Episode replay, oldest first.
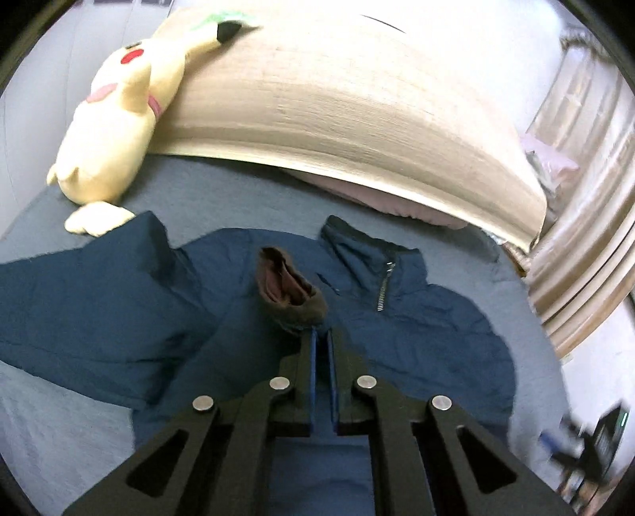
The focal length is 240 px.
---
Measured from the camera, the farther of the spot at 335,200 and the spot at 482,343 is the spot at 335,200.
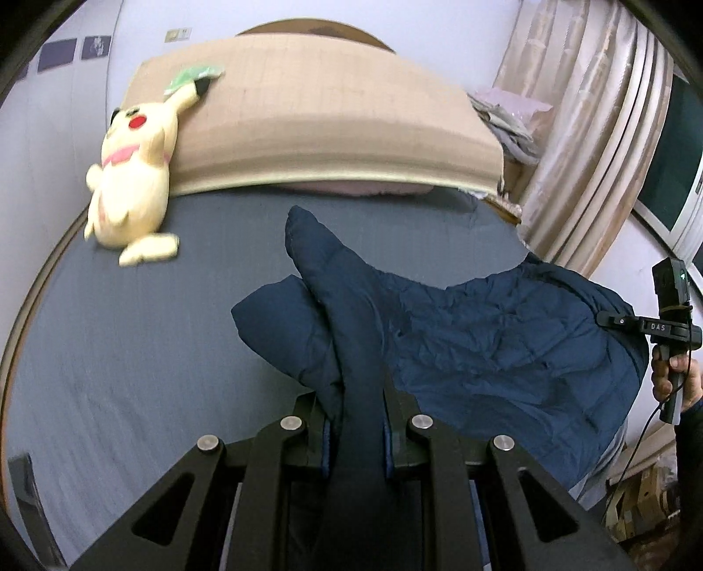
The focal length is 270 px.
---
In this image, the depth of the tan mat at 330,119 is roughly 447 mm.
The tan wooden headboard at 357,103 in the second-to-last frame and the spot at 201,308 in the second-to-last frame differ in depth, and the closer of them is the spot at 201,308 in the second-to-last frame.
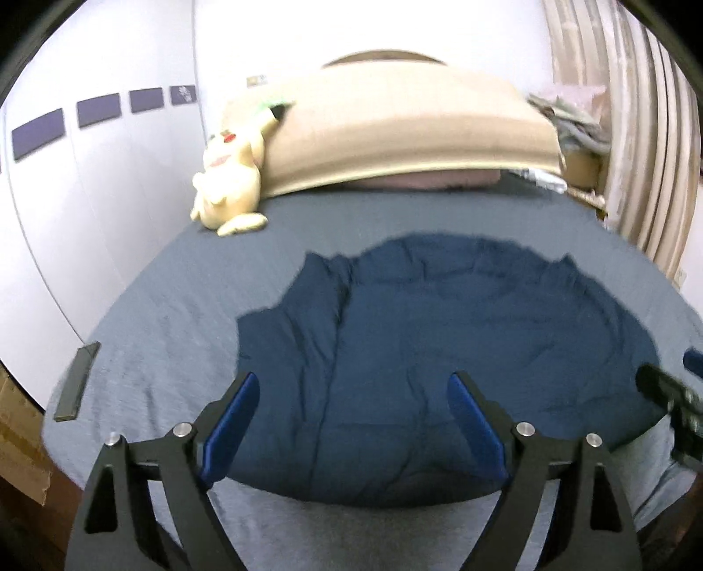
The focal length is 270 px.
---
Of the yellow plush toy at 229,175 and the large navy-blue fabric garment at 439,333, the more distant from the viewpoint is the yellow plush toy.
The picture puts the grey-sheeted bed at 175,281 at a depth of 409 mm.
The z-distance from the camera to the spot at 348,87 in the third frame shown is 580 mm.
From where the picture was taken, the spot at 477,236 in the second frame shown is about 730 mm away.
